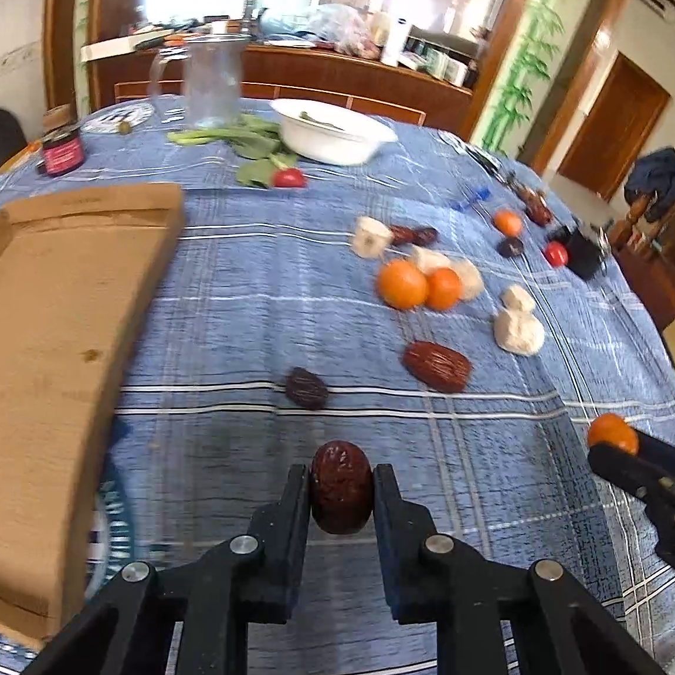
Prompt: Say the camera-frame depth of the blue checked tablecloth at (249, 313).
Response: 22.6 cm

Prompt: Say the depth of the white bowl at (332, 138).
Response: 32.3 cm

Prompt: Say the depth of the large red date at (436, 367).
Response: 21.2 cm

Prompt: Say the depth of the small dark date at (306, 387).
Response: 19.2 cm

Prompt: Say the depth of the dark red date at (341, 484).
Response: 11.2 cm

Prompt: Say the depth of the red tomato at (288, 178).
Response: 29.7 cm

